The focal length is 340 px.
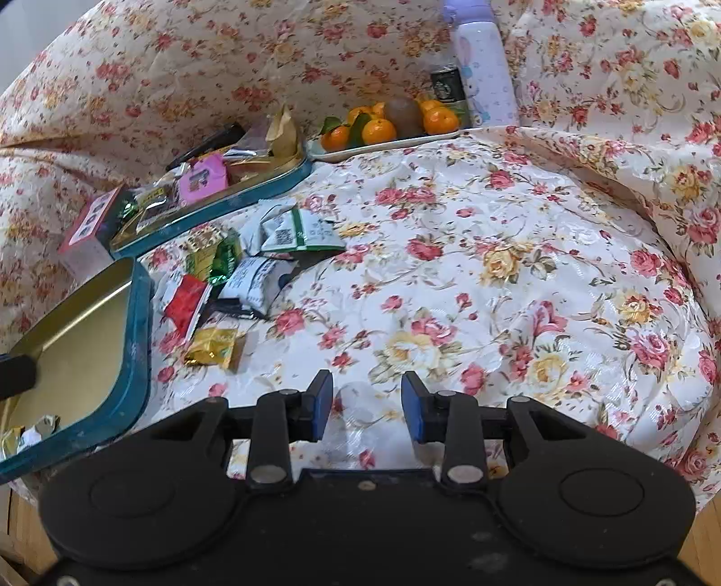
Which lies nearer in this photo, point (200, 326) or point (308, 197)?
point (200, 326)

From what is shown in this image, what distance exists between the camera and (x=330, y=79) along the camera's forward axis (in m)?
0.411

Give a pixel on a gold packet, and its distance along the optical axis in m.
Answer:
(211, 347), 0.206 m

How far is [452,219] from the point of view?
10.42 inches

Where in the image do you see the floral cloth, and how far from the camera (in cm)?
(495, 270), 20.8 cm

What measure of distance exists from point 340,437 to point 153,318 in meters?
0.223

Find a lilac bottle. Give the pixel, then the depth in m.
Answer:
(485, 72), 0.318 m

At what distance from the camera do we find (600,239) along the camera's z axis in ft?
0.664

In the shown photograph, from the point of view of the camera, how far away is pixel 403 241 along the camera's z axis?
253mm

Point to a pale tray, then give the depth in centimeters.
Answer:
(383, 146), 36.0 centimeters

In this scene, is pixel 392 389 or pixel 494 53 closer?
pixel 392 389

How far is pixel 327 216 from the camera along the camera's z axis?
312 millimetres

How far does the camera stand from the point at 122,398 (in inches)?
7.04

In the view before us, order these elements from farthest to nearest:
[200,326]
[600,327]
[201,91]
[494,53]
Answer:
[201,91], [494,53], [200,326], [600,327]

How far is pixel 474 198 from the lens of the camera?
275 millimetres

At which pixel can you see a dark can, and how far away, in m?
(446, 88), 0.379 m

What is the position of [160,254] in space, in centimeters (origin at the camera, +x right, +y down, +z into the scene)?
(-24.1, -4.7, 33.3)

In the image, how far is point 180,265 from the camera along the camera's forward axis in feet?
1.059

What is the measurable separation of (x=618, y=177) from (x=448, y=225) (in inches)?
5.81

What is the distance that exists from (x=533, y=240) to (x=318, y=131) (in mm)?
401

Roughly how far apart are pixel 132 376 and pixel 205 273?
0.343 ft

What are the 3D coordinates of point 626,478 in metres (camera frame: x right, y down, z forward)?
(0.050, 0.036, 0.044)

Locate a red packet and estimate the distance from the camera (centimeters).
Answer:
(184, 304), 24.1 centimeters
